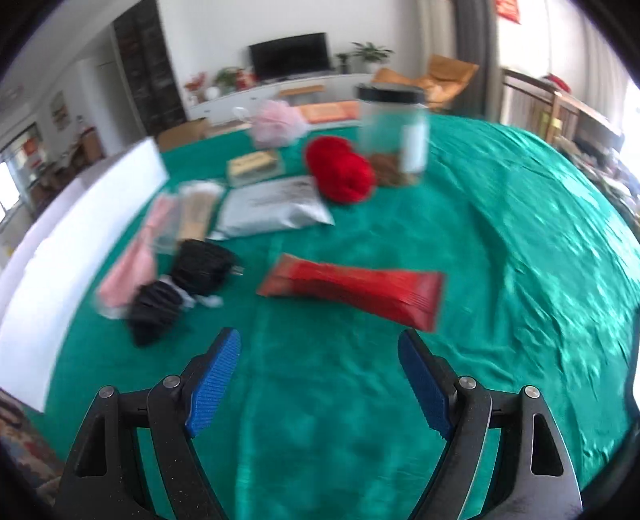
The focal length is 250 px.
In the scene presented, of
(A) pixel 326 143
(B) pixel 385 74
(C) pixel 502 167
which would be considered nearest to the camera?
(A) pixel 326 143

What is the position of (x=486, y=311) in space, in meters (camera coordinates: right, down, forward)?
(0.122, 0.037, 0.150)

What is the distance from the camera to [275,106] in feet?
1.185

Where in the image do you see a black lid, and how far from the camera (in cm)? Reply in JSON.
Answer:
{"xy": [392, 94], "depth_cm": 20.0}

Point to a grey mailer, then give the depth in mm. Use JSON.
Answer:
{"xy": [272, 208], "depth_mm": 233}

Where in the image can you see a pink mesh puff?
(277, 124)

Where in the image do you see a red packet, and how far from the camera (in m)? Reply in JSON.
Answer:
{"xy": [352, 286], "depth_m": 0.148}

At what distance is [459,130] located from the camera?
39.6 cm

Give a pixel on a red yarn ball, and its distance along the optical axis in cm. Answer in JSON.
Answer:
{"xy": [340, 169], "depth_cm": 22.2}

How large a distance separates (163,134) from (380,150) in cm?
308.7

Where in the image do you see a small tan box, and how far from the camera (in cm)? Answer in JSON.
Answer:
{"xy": [253, 165], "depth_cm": 30.6}

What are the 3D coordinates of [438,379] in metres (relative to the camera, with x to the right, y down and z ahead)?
(0.041, 0.041, 0.072)

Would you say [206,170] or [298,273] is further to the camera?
[206,170]

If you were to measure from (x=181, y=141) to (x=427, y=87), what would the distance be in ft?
8.447

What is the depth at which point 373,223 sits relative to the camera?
22.8 centimetres

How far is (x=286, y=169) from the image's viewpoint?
0.326 m

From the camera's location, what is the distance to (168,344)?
6.41 inches

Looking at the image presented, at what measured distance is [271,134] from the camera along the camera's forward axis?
1.213 ft

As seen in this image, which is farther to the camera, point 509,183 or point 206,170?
point 206,170

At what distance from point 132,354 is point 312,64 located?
298.0 cm

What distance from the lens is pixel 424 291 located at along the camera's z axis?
13.7 centimetres

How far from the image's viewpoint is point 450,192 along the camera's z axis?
0.250 metres

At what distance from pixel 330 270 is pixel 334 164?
11.9cm
